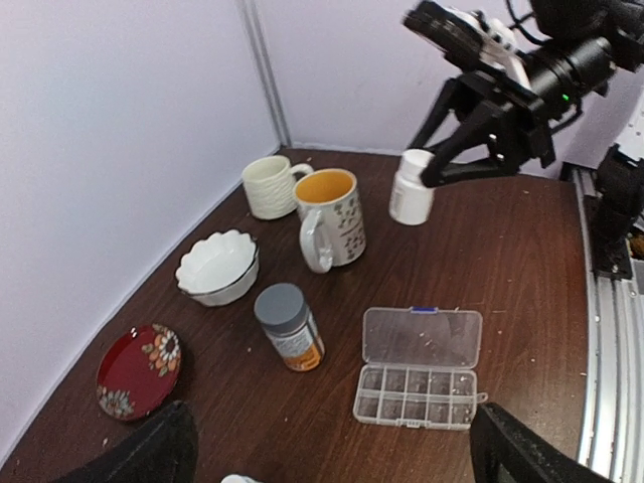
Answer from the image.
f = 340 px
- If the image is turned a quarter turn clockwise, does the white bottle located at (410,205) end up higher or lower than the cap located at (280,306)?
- Lower
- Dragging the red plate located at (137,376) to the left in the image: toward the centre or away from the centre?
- Away from the centre
